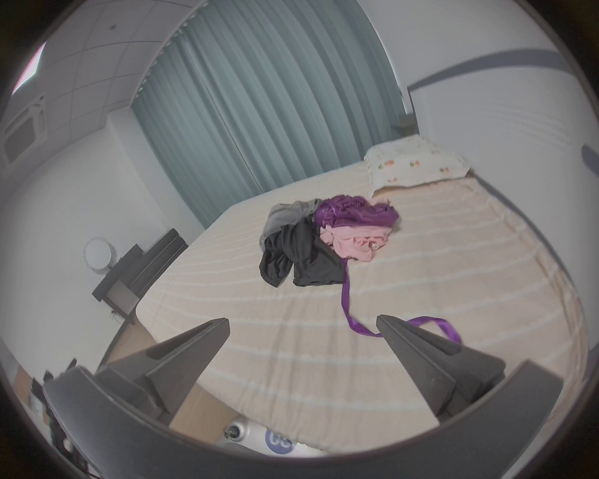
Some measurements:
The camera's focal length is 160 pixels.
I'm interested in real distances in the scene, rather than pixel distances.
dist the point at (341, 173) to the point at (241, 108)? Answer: About 4.3 feet
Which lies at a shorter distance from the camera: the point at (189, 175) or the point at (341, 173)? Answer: The point at (341, 173)
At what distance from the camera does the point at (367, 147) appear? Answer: About 4.4 feet
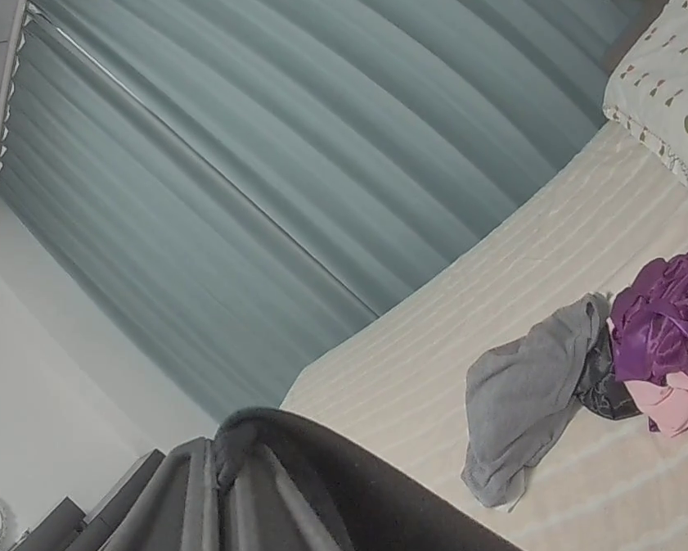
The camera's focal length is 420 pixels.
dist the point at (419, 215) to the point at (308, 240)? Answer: About 1.7 feet
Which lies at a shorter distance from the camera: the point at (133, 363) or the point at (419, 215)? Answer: The point at (419, 215)
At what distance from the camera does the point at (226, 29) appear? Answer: About 5.1 feet
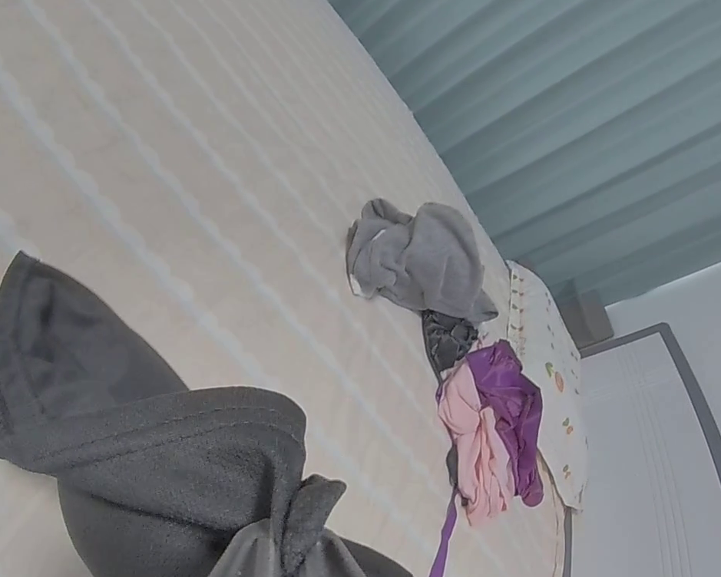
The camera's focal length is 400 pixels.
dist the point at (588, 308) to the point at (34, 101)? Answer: About 6.0 feet
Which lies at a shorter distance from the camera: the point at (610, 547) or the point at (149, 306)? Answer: The point at (149, 306)
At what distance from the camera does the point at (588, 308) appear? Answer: About 5.2 feet
